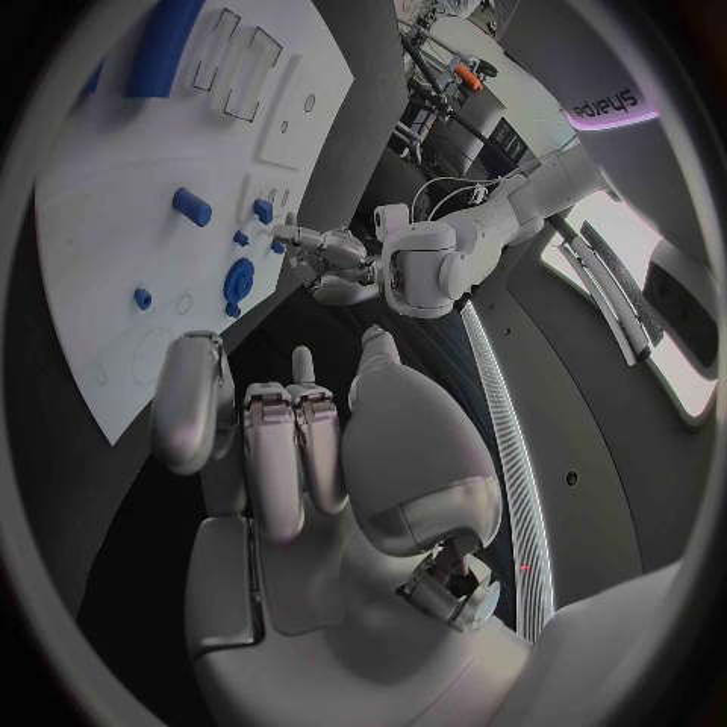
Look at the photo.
the depth at the surface at (512, 306)? [feet]
7.4 feet.
Where along the depth axis is the surface at (185, 277), counting from the camera? [feet]
0.5 feet.
Answer this for the image: the surface at (505, 265) closer to the camera than the surface at (302, 146)? Answer yes or no.
No.
What distance is there between the surface at (524, 291) and the surface at (485, 426)? [feet]
5.6 feet.
